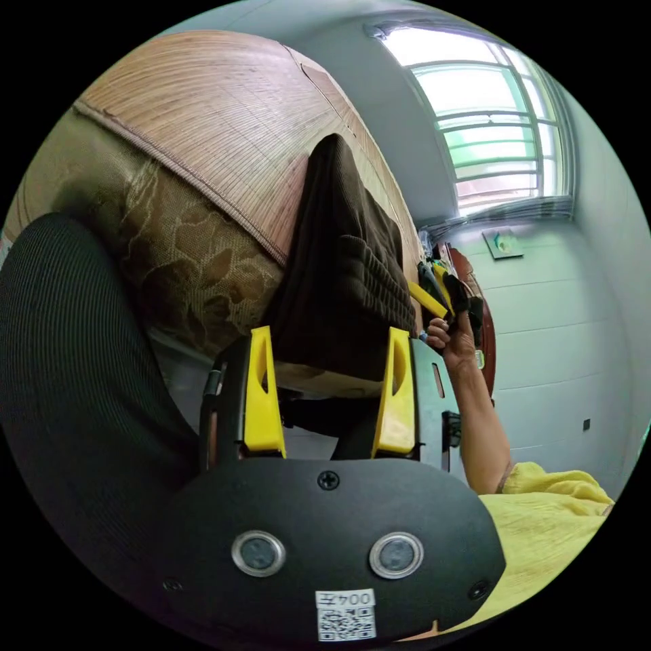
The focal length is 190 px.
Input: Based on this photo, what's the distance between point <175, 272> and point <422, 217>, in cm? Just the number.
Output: 267.6
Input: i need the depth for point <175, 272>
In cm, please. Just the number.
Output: 12.1
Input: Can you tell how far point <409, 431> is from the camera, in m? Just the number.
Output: 0.064
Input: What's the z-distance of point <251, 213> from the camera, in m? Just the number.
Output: 0.142
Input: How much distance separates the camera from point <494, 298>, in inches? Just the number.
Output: 61.1
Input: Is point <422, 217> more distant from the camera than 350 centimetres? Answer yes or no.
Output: No
